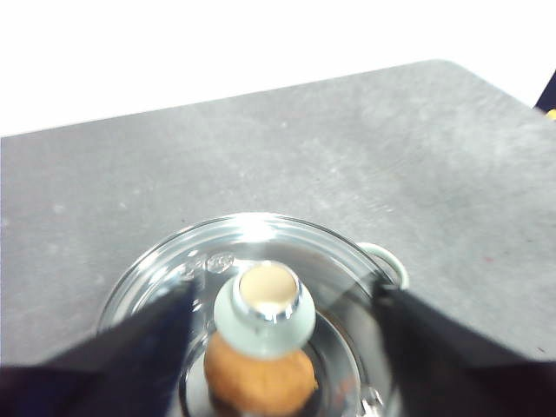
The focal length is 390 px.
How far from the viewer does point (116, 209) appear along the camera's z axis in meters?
0.55

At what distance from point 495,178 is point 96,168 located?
0.66m

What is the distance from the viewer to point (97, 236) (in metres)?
0.51

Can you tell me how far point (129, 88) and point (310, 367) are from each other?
22.57 inches

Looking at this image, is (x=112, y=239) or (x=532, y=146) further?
(x=532, y=146)

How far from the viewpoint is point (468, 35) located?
103.3cm

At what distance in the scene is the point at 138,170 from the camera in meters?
0.61

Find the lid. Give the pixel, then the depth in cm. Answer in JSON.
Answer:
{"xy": [261, 239], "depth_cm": 37.0}

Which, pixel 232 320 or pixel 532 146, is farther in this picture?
pixel 532 146

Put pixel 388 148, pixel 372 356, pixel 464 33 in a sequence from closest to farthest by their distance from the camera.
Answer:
pixel 372 356, pixel 388 148, pixel 464 33

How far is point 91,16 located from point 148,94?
0.503 feet

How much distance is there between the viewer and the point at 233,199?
23.15 inches

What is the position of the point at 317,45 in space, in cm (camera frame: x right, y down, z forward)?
(6.8, -34.1, 82.6)

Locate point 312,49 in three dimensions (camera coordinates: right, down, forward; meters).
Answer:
(0.058, -0.334, 0.826)

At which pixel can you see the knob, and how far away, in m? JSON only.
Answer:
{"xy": [265, 307], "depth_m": 0.249}

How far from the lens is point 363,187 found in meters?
0.64

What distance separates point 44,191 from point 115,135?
0.15 m

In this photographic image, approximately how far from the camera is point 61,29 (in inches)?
22.60

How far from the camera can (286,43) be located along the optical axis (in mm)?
784
